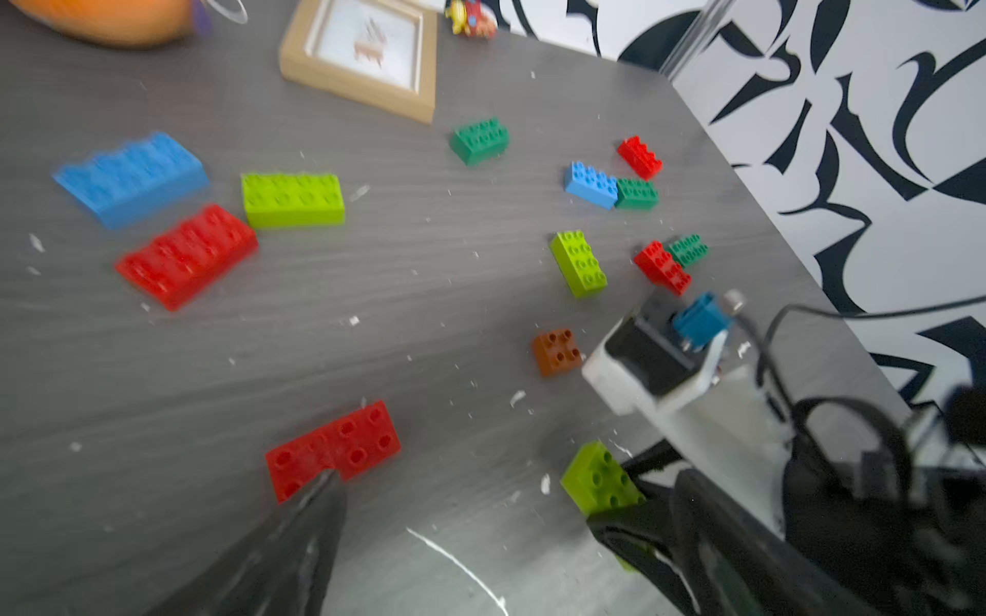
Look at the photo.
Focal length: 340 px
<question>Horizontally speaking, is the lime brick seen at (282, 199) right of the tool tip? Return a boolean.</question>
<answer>false</answer>
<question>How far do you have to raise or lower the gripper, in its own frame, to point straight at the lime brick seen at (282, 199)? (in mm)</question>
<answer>up by 33 millimeters</answer>
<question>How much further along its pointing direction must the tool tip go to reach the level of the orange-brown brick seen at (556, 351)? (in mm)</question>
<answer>170 millimeters</answer>
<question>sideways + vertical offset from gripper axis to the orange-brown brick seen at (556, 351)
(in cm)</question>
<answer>right by 4.5 centimeters and down by 7.7 centimeters</answer>
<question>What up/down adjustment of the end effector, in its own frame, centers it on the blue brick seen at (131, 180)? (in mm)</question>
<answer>up by 51 millimeters</answer>
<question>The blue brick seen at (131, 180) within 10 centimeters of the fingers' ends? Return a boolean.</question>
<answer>false</answer>
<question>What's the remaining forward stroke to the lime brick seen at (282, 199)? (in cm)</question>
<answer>19.1 centimeters</answer>
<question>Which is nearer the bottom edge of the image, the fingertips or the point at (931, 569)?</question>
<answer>the point at (931, 569)</answer>
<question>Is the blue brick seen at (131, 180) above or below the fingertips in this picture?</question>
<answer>above</answer>
